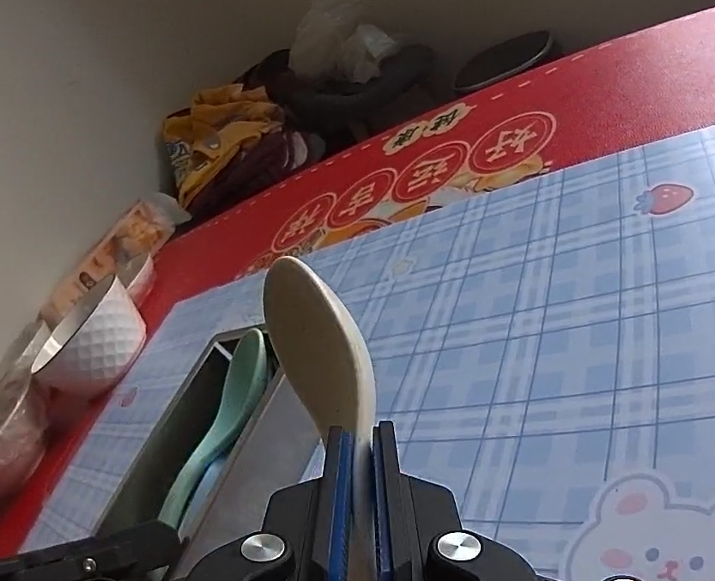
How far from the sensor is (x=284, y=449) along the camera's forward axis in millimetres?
231

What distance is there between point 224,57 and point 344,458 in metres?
1.38

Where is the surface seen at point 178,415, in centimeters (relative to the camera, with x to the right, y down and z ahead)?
(-10.2, 7.1, 28.5)

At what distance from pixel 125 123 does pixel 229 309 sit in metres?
0.79

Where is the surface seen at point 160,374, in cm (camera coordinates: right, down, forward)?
(-17.7, 7.4, 44.8)

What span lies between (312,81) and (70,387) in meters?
0.82

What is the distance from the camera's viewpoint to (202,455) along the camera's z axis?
9.87 inches

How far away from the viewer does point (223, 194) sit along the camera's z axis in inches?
34.63

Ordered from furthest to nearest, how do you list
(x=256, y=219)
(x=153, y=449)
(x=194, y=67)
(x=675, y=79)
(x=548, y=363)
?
(x=194, y=67) > (x=256, y=219) > (x=675, y=79) > (x=153, y=449) > (x=548, y=363)

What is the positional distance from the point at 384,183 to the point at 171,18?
1.05 metres

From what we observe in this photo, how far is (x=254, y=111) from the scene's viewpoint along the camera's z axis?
100.5 cm

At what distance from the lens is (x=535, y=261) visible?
0.25 meters

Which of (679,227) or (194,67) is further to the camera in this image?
(194,67)

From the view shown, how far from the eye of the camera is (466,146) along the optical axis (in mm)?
408

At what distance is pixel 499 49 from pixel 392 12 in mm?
272

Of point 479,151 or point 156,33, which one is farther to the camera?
point 156,33

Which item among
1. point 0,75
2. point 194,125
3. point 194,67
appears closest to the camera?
point 0,75

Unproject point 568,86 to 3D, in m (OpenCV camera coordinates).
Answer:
(0.169, -0.166, 0.381)

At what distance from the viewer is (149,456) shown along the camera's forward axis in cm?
26.5

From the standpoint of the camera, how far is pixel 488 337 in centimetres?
23.3

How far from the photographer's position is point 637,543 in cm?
12.5

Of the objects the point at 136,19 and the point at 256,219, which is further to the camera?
the point at 136,19

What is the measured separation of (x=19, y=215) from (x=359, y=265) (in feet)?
2.55
